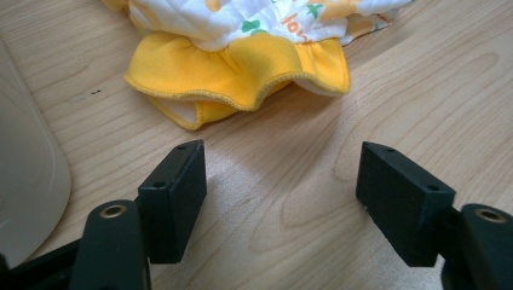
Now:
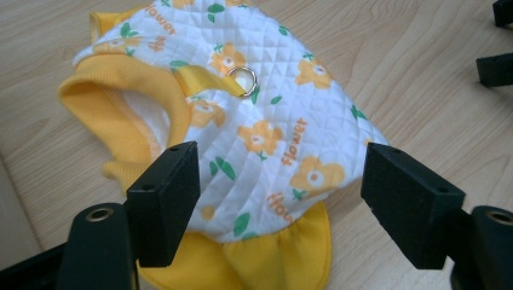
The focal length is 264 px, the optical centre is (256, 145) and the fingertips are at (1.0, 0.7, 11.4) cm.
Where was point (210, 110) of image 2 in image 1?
out of view
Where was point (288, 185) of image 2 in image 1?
[303, 5]
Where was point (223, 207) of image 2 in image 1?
[230, 6]
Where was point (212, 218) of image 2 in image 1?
[218, 10]
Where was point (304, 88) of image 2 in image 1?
out of view
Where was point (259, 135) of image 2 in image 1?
out of view
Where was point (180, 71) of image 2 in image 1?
out of view
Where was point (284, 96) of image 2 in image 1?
out of view
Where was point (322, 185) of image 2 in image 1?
[339, 2]
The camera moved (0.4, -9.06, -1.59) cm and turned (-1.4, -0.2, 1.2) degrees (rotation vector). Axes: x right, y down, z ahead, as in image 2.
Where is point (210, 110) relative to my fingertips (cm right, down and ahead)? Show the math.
Same point in image 1: out of view, so can't triangulate
Depth ≈ 14.1 cm
Right of the camera = (x - centre x) × depth / focal length = (210 - 256) × 14.1 / 264 = -2.5 cm
Down from the camera = (y - centre y) × depth / focal length = (110 - 145) × 14.1 / 264 = -1.9 cm
Offset = (right, down, depth) - fingertips = (-2.5, -1.9, 14.1) - (1.0, 0.7, 11.4) = (-3.5, -2.6, 2.7) cm
Would closing now pinch that exact spot? no
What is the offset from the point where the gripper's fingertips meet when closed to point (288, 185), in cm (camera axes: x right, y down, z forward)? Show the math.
Same point in image 1: (303, 5)
Lens distortion: small
With the camera's turn undone = (303, 5) rotated by (1.4, 0.2, -1.2) degrees = (302, -4)
Parallax in y = -4 - 185 = -189 px
Pixels from centre = -4 - 145 = -149 px
Depth = (focal length × move down - pixels from centre × move ahead) / parallax = (264 × (-9.06) - (-149) × (-1.59)) / (-189) = (-2391.84 - 236.91) / (-189) = -2628.75 / (-189) = 13.9 cm
Right of the camera = (x - centre x) × depth / focal length = (288 - 256) × 13.9 / 264 = 1.7 cm
Down from the camera = (y - centre y) × depth / focal length = (185 - 145) × 13.9 / 264 = 2.1 cm
Offset = (right, down, depth) - fingertips = (1.7, 2.1, 13.9) - (1.0, 0.7, 11.4) = (0.7, 1.4, 2.5) cm
Would closing now pinch that exact spot? no
